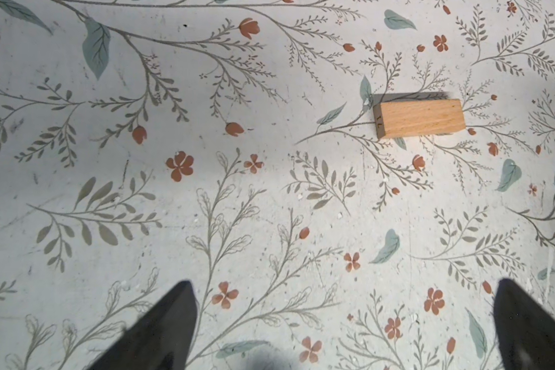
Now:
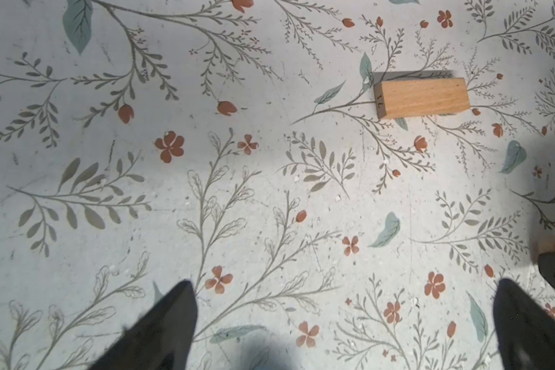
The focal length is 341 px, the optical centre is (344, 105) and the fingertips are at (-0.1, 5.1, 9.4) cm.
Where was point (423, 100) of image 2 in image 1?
[421, 121]
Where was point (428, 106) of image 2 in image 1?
[426, 126]
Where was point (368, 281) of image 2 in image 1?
[369, 297]
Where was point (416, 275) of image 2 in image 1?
[415, 291]
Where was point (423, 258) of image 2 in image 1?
[422, 274]
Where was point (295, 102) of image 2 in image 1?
[299, 123]
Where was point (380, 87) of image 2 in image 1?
[380, 108]
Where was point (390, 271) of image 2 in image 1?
[390, 288]
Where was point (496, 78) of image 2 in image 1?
[491, 99]
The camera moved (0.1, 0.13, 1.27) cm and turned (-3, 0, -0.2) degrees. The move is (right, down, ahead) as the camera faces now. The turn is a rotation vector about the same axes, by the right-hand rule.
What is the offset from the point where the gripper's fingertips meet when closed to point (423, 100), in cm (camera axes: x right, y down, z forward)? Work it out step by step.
Match in image 1: (421, 121)
Lens distortion: small
Without the rotation = (421, 121) rotated by (3, 0, 0.2) degrees = (421, 103)
Parallax in y = 103 - 100 = 3 px, too small to triangulate
Depth by eye ≈ 25.8 cm
Right of the camera = (x - centre x) · depth / focal length = (423 - 344) · 25.8 / 341 = 6.0 cm
Down from the camera = (y - centre y) · depth / focal length = (100 - 105) · 25.8 / 341 = -0.4 cm
From the fingertips = (right, down, depth) - fingertips = (6.0, -0.4, 25.8) - (-0.1, 5.1, 9.4) = (6.1, -5.5, 16.4) cm
Would the fingertips close on that exact spot? no
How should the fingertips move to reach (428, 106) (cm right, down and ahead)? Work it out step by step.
Match in image 1: (426, 126)
Lens distortion: small
Without the rotation = (426, 126) rotated by (3, 0, 0.2) degrees = (426, 108)
Parallax in x = 426 - 428 = -2 px, too small to triangulate
Depth by eye ≈ 25.8 cm
Right of the camera = (x - centre x) · depth / focal length = (428 - 344) · 25.8 / 341 = 6.4 cm
Down from the camera = (y - centre y) · depth / focal length = (106 - 105) · 25.8 / 341 = 0.1 cm
From the fingertips = (right, down, depth) - fingertips = (6.4, 0.1, 25.8) - (-0.1, 5.1, 9.4) = (6.5, -5.0, 16.4) cm
Would the fingertips close on that exact spot? no
